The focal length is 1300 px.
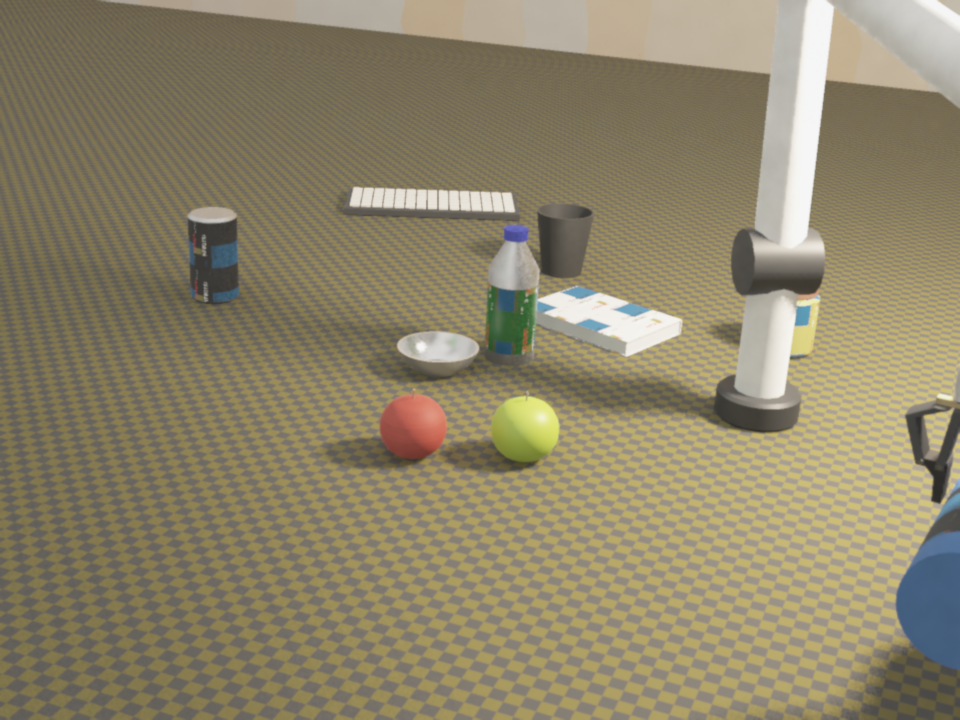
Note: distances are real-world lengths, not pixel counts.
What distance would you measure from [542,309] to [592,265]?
28.1 cm

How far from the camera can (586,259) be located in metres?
2.05

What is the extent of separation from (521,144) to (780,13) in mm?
1431

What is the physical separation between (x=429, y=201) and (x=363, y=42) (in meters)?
1.82

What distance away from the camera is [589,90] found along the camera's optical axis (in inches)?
133.05

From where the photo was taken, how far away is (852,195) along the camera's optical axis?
8.206ft

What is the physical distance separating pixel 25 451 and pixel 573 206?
94.3 centimetres

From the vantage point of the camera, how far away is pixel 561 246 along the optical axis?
6.355 feet

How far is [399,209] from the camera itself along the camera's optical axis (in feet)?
7.29

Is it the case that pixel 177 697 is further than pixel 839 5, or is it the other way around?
pixel 839 5

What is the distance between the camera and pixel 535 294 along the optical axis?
1.62 meters

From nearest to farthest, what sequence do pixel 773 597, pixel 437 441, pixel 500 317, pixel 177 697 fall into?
1. pixel 177 697
2. pixel 773 597
3. pixel 437 441
4. pixel 500 317

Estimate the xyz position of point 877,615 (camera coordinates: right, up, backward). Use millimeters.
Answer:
(351, -225, -1146)

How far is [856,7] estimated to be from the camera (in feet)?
3.92

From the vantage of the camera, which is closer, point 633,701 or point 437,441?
point 633,701

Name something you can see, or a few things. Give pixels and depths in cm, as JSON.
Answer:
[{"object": "bottle", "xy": [512, 301], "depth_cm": 160.3}, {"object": "bowl", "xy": [438, 352], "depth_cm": 164.1}]

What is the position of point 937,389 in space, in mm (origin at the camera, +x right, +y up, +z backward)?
(573, -37, -1629)

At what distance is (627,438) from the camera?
1457mm
